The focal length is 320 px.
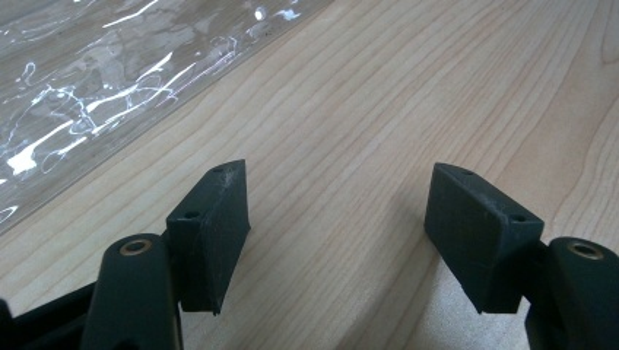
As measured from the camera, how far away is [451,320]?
93 millimetres

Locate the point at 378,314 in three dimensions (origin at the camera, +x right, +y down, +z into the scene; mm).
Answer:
(21, 42, 94)

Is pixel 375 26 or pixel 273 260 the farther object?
pixel 375 26

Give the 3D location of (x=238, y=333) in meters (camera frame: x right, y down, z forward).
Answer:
(-0.021, 0.046, 0.092)

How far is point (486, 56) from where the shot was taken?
0.147 meters

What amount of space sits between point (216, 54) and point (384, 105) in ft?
0.264

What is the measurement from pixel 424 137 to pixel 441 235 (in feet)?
0.165

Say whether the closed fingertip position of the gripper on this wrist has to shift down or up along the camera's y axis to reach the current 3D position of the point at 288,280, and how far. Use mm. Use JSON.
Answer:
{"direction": "down", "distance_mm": 25}

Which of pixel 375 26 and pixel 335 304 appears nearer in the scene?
pixel 335 304

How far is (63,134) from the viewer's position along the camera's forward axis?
0.125 m

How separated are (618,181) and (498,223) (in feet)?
0.297

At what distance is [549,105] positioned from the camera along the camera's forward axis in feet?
0.435

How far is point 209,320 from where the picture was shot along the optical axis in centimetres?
9.3

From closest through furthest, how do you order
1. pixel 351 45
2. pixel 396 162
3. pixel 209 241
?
pixel 209 241 < pixel 396 162 < pixel 351 45

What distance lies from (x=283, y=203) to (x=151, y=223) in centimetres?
4.6

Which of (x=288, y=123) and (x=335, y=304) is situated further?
(x=288, y=123)

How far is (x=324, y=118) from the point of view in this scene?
0.423 ft

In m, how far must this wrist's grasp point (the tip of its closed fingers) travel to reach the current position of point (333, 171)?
0.010

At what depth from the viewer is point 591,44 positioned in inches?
5.93

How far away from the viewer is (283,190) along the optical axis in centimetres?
11.4

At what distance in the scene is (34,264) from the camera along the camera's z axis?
101 mm

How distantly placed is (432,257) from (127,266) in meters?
0.086

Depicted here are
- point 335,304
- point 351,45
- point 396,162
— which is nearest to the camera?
point 335,304

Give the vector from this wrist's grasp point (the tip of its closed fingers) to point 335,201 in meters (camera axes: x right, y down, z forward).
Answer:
(-0.001, 0.002, -0.002)

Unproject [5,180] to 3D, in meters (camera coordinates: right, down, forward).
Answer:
(-0.111, 0.002, 0.115)

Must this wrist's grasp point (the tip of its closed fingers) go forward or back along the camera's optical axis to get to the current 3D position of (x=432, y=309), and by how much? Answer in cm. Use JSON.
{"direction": "back", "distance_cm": 1.9}

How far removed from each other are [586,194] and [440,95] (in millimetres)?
64
